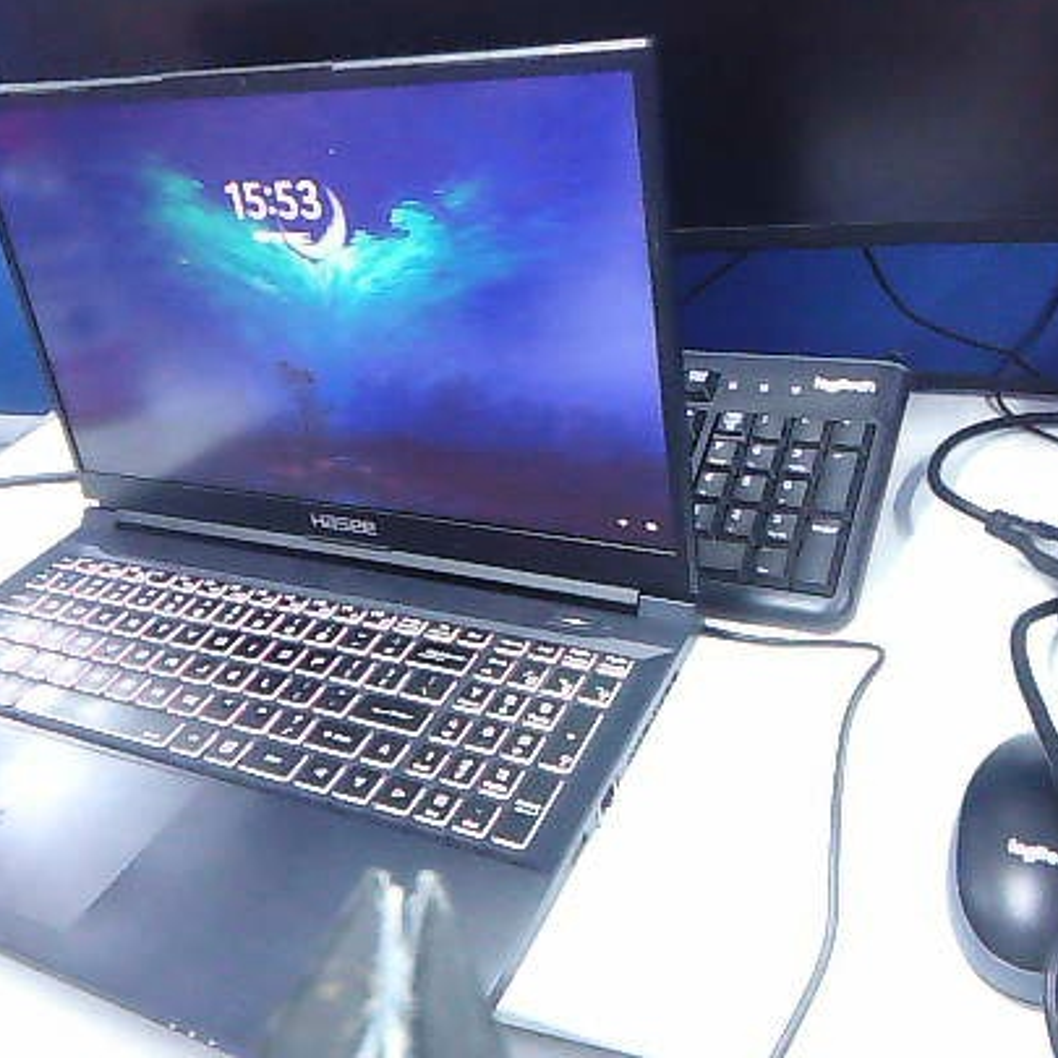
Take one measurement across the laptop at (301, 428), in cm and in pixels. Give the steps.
Physical span ≈ 34.2 cm
Edge pixels: (96, 990), (437, 57)
Span in pixels = √((437 − 96)² + (990 − 57)²) = 993 px
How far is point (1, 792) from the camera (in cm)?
47.2
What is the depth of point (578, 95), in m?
0.425
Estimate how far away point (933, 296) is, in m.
0.696
